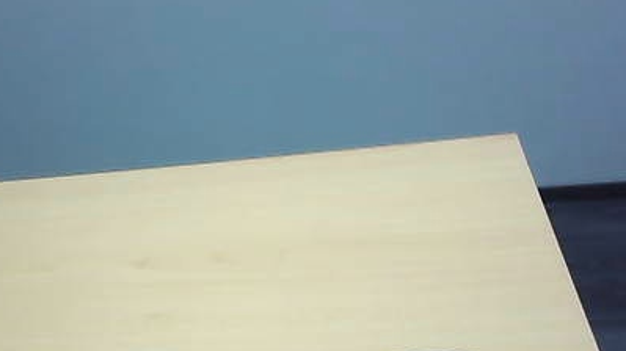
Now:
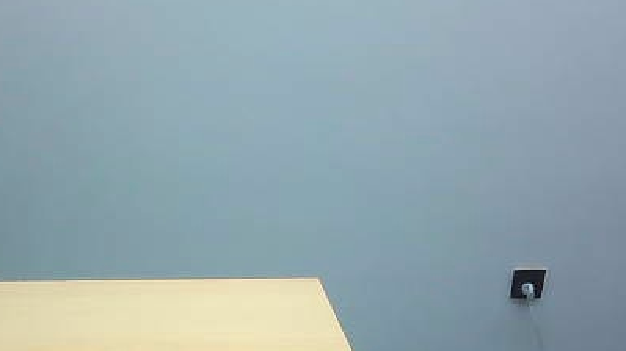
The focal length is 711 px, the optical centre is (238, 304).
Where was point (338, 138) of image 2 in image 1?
out of view
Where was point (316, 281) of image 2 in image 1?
[513, 138]
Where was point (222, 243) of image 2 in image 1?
[398, 50]
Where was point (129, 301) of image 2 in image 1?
[305, 184]
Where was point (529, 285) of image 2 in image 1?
out of view
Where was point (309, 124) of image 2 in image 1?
out of view
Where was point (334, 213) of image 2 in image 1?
out of view
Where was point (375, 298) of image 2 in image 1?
[581, 94]
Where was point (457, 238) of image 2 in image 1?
out of view
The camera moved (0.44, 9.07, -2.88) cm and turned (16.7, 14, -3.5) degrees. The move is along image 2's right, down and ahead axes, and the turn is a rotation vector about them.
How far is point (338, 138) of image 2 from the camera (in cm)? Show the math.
Match in image 1: out of view, so can't triangulate
Depth by eye ≈ 179.3 cm
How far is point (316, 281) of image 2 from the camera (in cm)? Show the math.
Match in image 1: (513, 138)
Lens distortion: small
Corrected for the turn = (513, 138) rotated by (-16.7, -14, 3.5) degrees = (325, 363)
Disparity in y = 363 − 281 = 82 px
Pixels from centre = 363 − 304 = 59 px
Depth = (focal length × move down − pixels from centre × move ahead) / disparity = (711 × 9.07 − 59 × (-2.88)) / 82 = (6448.77 − (-169.92)) / 82 = 6618.69 / 82 = 80.7 cm
